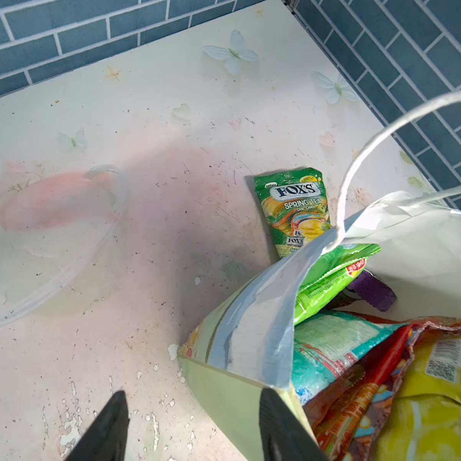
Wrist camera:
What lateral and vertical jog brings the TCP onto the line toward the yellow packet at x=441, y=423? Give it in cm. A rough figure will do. 17 cm right / 10 cm down.
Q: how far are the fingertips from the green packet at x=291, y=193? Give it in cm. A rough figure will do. About 40 cm.
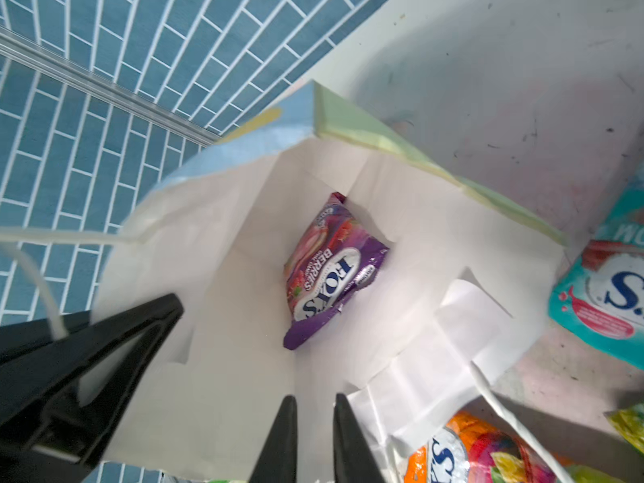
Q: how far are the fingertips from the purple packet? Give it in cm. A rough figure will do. About 17 cm.
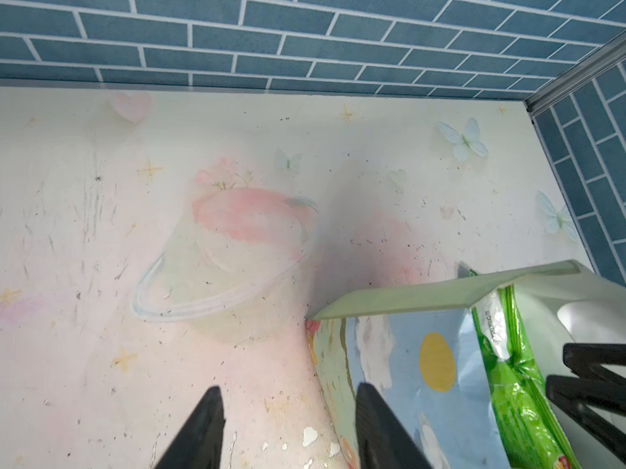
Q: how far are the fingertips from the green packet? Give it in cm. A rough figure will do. About 26 cm.
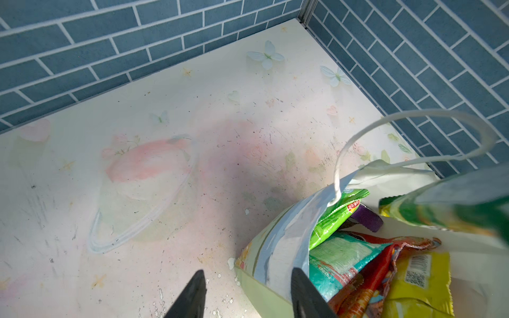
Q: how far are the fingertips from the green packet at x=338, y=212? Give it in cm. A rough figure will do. About 18 cm.
